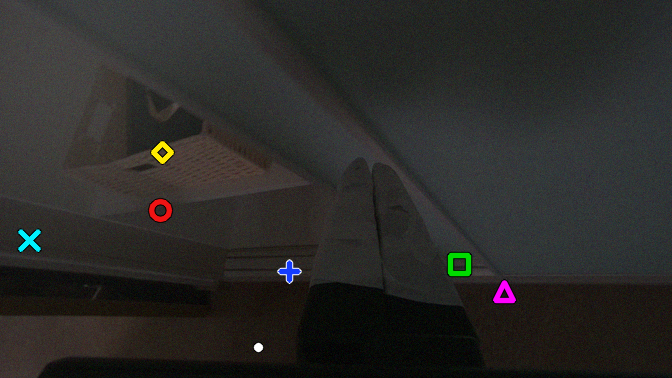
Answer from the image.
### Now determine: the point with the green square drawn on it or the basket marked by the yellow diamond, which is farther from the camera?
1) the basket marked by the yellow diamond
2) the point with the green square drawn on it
2

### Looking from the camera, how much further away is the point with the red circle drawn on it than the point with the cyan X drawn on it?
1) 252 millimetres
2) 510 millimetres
1

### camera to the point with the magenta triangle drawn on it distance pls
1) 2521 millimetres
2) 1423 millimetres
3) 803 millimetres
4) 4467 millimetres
3

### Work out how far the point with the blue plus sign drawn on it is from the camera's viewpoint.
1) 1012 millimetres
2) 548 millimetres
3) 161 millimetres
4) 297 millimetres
1

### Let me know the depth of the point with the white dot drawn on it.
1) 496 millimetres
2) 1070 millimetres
2

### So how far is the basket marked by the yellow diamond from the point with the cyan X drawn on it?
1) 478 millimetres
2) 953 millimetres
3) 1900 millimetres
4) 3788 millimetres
1

